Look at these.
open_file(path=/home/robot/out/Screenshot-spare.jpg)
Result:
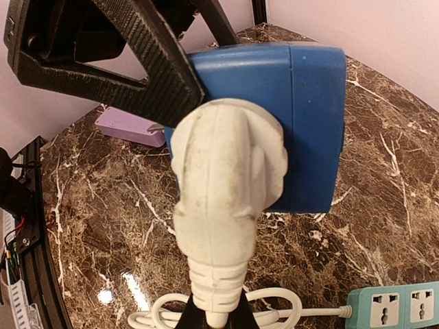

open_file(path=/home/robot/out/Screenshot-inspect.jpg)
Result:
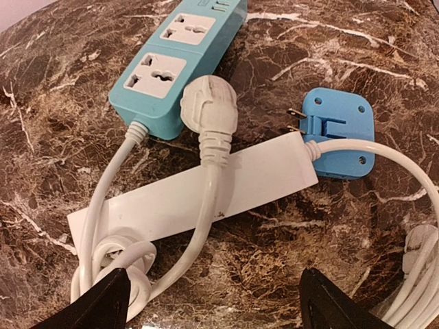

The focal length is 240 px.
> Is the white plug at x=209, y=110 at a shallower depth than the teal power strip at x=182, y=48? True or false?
true
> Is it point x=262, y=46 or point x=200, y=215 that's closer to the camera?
point x=200, y=215
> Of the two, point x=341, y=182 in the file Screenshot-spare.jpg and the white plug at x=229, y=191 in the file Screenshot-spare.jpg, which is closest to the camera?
the white plug at x=229, y=191 in the file Screenshot-spare.jpg
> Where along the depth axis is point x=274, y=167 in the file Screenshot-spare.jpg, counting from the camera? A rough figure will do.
62 mm
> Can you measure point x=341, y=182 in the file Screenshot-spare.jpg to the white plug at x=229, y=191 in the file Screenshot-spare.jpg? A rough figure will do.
288 mm
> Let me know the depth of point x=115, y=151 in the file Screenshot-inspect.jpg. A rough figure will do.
189 mm
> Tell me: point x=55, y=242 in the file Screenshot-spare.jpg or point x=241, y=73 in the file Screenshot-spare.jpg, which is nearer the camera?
point x=241, y=73 in the file Screenshot-spare.jpg
